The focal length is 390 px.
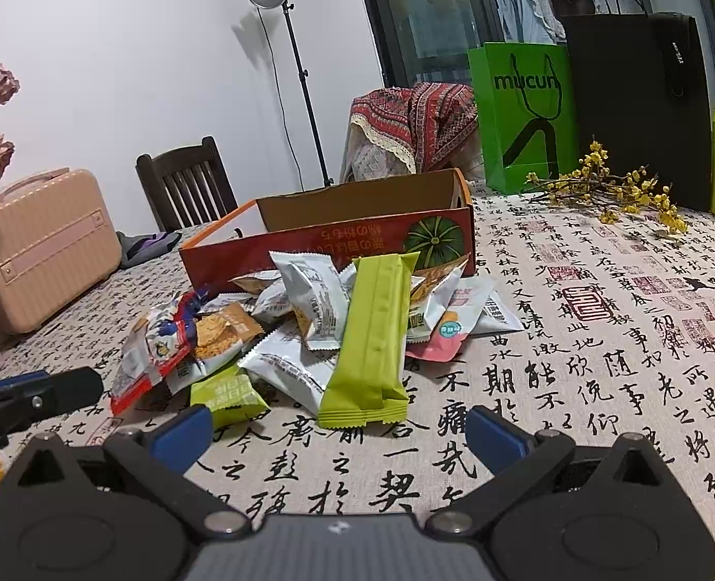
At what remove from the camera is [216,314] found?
30.3cm

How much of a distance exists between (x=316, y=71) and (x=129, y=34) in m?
1.02

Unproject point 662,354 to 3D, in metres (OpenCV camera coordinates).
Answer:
(0.220, 0.041, 0.212)

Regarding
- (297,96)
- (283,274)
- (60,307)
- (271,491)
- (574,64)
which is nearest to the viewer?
(271,491)

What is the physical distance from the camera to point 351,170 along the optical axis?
52.40 inches

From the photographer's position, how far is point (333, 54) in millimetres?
1713

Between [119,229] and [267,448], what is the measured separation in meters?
0.93

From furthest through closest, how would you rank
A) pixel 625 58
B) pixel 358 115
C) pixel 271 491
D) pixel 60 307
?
pixel 358 115
pixel 60 307
pixel 625 58
pixel 271 491

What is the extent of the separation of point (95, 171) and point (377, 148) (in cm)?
86.9

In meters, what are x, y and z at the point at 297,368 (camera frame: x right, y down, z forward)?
(-0.039, 0.051, 0.248)

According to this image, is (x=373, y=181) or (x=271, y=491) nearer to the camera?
(x=271, y=491)

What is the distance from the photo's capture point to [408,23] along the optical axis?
5.736ft

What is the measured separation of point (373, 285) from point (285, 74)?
182.4 cm

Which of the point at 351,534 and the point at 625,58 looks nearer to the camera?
the point at 351,534

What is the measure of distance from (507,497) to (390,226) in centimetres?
31.9

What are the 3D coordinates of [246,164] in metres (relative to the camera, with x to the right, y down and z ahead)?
(-0.485, -0.559, 1.602)

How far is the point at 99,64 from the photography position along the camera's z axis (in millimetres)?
790

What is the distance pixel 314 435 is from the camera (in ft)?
0.73

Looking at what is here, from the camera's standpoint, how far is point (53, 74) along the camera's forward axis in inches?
25.33

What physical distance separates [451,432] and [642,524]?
0.548 ft

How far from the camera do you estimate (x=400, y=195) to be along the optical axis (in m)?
0.57

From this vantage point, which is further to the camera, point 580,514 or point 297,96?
point 297,96

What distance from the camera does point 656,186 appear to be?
18.73 inches
